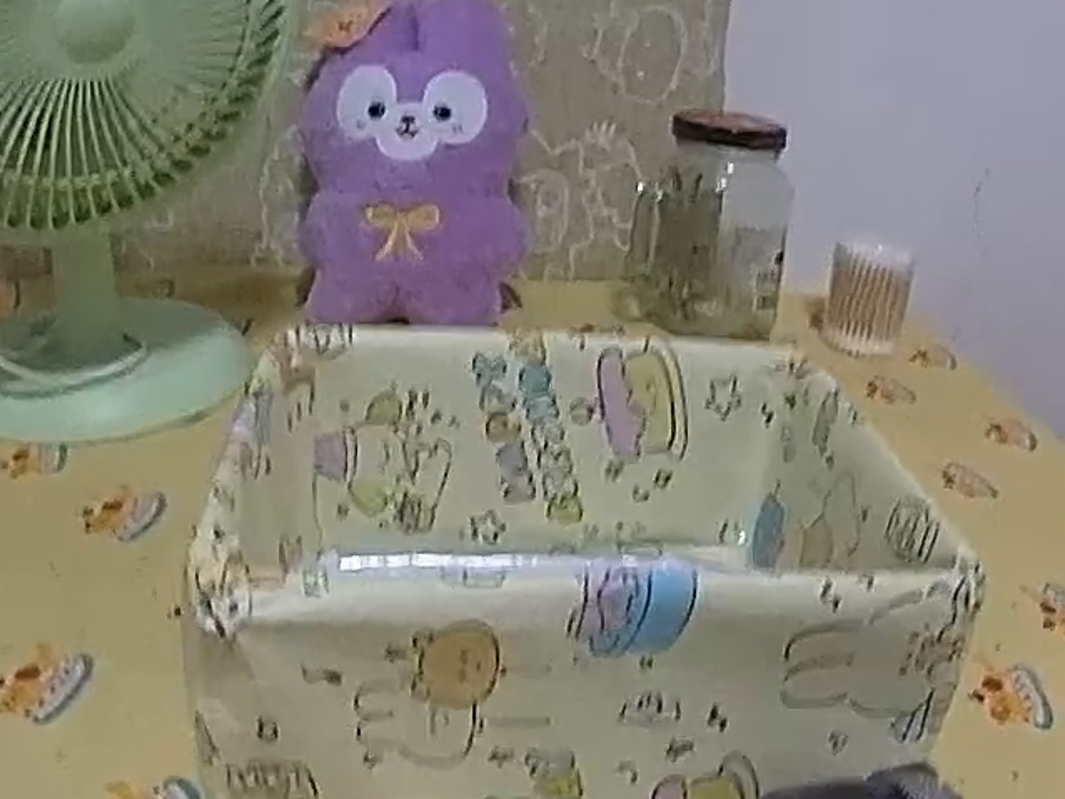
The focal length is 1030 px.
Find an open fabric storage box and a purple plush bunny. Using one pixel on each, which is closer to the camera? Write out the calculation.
Open fabric storage box: at (576, 673), depth: about 23.4 cm
Purple plush bunny: at (409, 170), depth: about 57.5 cm
Compare the depths: 23.4 < 57.5
Closer to the camera: open fabric storage box
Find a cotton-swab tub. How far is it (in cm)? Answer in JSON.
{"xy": [870, 297], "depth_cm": 60.9}
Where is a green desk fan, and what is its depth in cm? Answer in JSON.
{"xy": [60, 122], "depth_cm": 38.1}
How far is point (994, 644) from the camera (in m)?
0.363
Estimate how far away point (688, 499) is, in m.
0.375
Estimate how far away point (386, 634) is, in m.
0.224
